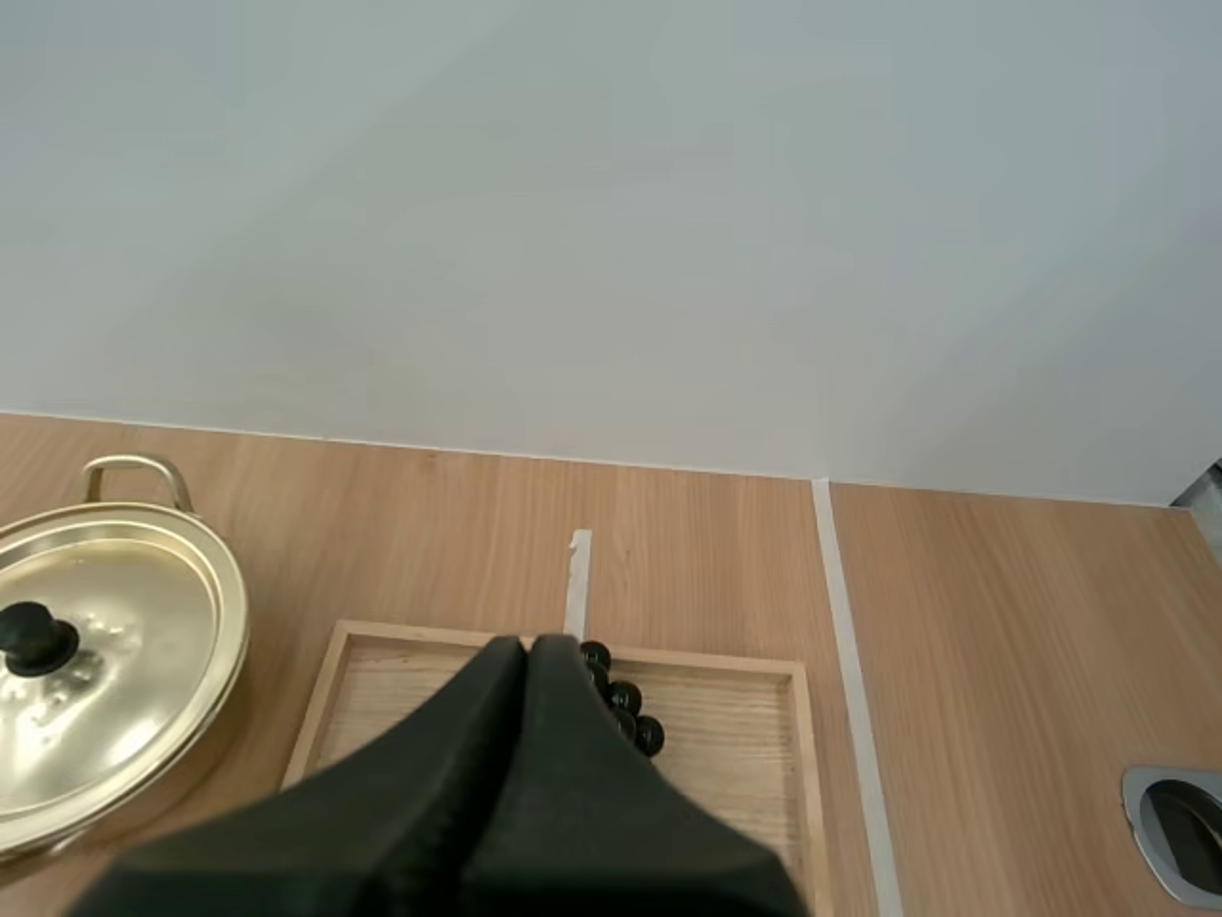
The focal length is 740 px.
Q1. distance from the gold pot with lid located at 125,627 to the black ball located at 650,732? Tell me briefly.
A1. The distance is about 256mm.

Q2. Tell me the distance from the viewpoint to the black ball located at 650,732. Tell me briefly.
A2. Around 368mm.

